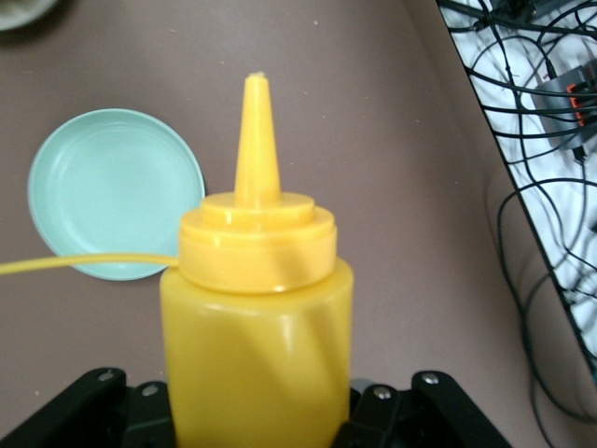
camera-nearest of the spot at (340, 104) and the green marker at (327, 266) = No green marker visible
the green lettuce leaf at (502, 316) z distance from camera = Can't see any green lettuce leaf
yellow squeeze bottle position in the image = (254, 346)
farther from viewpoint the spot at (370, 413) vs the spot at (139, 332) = The spot at (139, 332)
